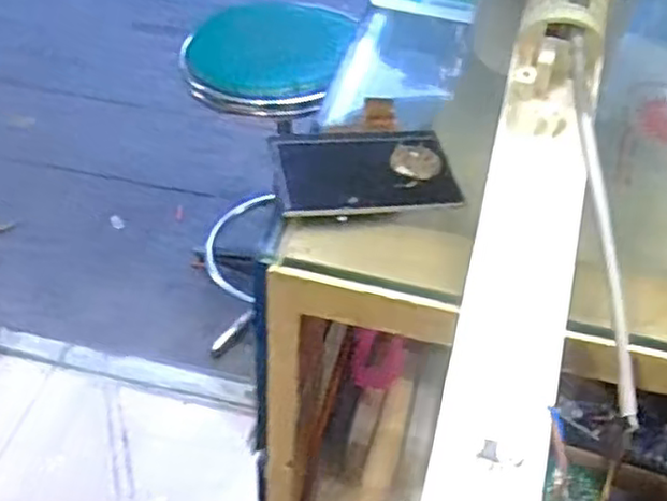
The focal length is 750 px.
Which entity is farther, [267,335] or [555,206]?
[267,335]

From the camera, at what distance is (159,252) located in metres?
1.798

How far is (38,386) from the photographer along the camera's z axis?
135.6cm

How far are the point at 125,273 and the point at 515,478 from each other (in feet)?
4.941

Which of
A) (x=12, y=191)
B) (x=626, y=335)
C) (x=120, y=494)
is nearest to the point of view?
(x=626, y=335)

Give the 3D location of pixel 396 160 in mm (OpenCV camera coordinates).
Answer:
(37, -53, 441)

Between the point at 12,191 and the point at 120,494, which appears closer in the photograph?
the point at 120,494

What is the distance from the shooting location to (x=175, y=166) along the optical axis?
1798 mm

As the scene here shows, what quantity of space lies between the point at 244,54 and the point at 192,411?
62.7 centimetres

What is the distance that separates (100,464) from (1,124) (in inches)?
25.13

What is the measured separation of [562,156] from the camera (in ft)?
1.252

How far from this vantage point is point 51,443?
127.2cm

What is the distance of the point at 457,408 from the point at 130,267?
1499 millimetres

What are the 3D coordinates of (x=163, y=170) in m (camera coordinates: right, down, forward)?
(-0.398, -0.188, 1.781)

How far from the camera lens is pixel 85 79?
1.530m

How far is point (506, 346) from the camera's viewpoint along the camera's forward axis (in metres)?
0.336

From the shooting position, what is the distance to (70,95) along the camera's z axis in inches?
59.56

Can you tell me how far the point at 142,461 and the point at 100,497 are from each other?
83 millimetres

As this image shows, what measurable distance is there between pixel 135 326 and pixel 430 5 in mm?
1266

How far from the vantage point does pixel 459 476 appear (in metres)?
0.318

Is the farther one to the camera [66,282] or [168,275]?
[168,275]

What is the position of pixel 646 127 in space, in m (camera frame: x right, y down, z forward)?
(0.261, -0.103, 0.616)

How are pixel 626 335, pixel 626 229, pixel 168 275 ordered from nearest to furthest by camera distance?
pixel 626 335 < pixel 626 229 < pixel 168 275
